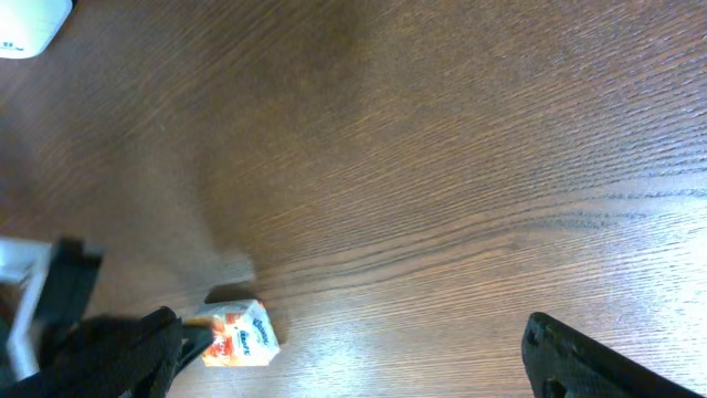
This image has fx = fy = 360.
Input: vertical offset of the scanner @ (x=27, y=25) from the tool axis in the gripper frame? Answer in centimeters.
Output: Up by 7.7 cm
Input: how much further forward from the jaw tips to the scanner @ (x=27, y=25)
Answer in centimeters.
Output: 21.9 cm
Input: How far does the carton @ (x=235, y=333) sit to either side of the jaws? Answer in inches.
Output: Left by 3.7 in
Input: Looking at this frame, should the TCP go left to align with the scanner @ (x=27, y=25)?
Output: Yes
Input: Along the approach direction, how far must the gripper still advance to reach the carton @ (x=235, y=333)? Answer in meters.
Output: 0.144 m
